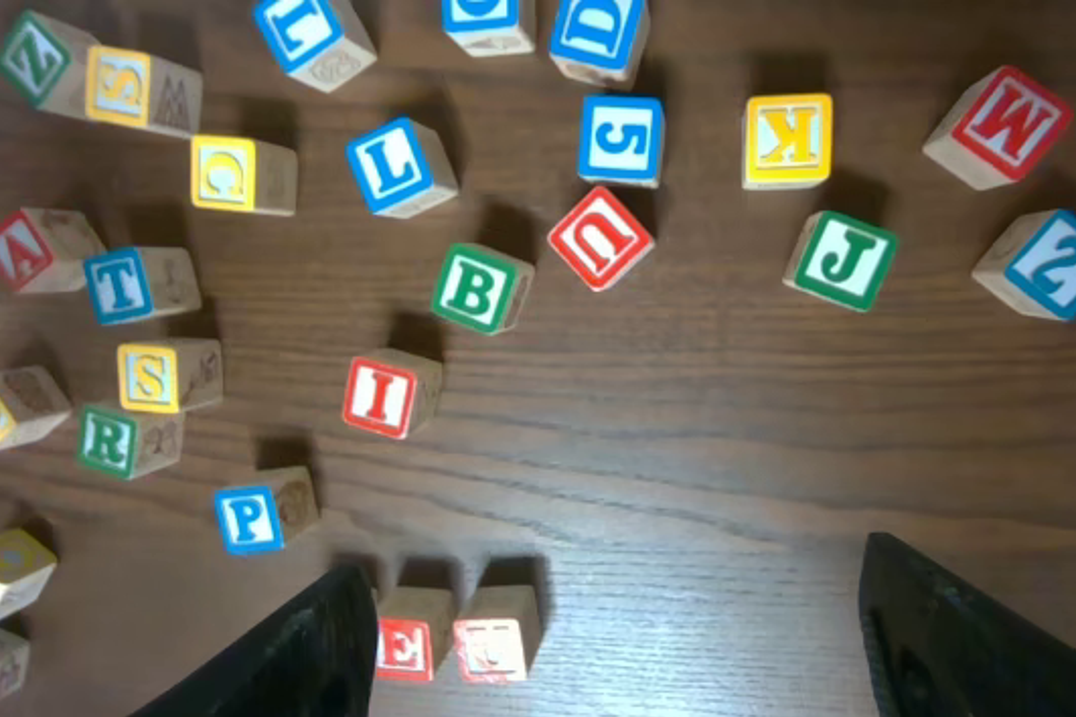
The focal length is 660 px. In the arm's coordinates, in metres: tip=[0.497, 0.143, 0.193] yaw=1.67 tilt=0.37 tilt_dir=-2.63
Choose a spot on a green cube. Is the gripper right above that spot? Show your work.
Green cube: pixel (843, 252)
Going straight down, the gripper lands at: (669, 400)
Offset right in the picture ≈ 0.065 m
Offset up in the picture ≈ 0.062 m
Picture right, in the arm's axes = (cos(yaw), sin(yaw)) = (cos(1.67), sin(1.67)) = (-0.099, 0.995)
Picture up, in the arm's axes = (-sin(yaw), cos(yaw)) = (-0.995, -0.099)
Move = offset right × picture right + offset up × picture up = 0.065 × (-0.099, 0.995) + 0.062 × (-0.995, -0.099) = (-0.068, 0.059) m
Goal = tip + move = (0.497, 0.143) + (-0.068, 0.059) = (0.429, 0.202) m
Distance to move = √((-0.068)² + 0.059²) = 0.090 m
Lined up (within 0.02 m)? 0.090 ≥ 0.02, so no
